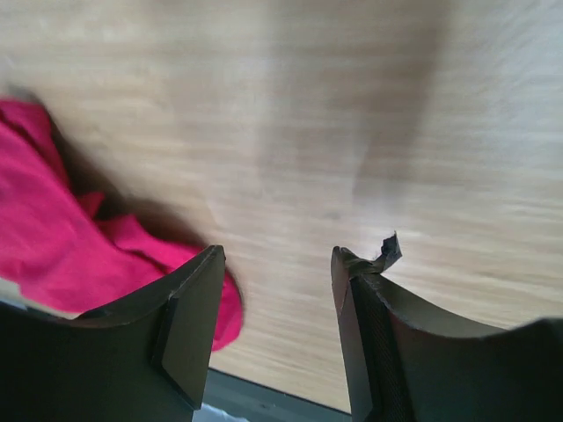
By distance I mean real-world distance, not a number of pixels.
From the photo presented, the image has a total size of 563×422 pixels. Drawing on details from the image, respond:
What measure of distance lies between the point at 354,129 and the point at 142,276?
0.568 feet

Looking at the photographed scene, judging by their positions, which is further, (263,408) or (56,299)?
(263,408)

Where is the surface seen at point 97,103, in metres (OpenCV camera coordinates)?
(-0.101, -0.058, 0.185)

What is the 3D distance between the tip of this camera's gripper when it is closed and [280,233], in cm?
5.2

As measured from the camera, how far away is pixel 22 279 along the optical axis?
0.789 feet

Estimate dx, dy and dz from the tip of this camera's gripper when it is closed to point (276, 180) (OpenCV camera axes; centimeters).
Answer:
(0.0, -3.3, 2.7)

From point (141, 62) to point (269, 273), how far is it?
0.470 ft

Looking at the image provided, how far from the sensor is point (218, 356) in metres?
0.350

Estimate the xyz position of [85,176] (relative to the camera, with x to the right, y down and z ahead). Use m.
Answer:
(-0.134, -0.023, 0.232)

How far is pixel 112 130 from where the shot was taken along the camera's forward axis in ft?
0.639

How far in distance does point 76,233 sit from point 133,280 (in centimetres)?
4.8

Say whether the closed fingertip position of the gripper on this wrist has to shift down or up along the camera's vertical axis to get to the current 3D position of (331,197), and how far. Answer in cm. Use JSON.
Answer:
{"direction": "up", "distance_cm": 2.5}

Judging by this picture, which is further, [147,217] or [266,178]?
[147,217]

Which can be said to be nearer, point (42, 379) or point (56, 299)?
point (42, 379)

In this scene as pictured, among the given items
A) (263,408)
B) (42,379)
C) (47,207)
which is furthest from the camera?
(263,408)

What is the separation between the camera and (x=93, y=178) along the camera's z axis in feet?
0.755

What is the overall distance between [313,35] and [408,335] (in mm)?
110

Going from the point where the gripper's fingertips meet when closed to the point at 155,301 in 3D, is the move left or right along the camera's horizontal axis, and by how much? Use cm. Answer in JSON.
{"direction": "left", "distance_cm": 2.8}

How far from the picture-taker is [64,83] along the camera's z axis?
185mm

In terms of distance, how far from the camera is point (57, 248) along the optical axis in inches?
8.58

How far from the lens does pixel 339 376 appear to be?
28.8 centimetres

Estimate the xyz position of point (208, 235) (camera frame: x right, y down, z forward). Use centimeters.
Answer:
(-4.8, 1.6, 22.6)

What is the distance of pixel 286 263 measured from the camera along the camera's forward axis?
21.7cm

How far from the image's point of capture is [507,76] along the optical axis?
114 millimetres

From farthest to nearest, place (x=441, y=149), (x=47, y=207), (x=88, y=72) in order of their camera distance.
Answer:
(x=47, y=207), (x=88, y=72), (x=441, y=149)

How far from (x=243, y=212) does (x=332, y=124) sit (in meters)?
0.079

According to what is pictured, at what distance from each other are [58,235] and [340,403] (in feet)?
0.914
